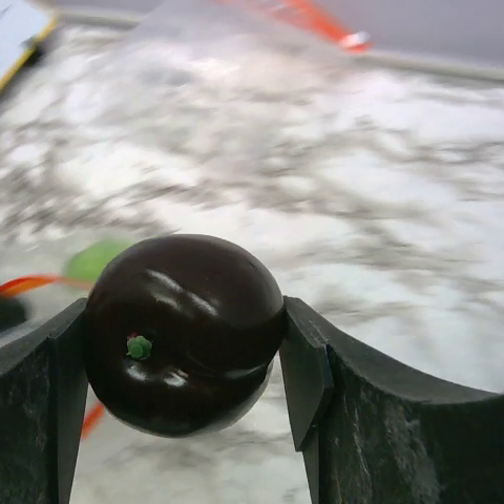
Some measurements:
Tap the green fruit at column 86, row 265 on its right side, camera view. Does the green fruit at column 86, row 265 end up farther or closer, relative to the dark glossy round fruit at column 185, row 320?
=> Farther.
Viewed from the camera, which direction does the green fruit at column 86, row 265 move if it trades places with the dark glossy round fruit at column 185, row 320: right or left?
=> Right.
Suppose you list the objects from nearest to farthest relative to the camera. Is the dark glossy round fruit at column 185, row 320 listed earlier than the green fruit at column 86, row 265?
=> Yes.
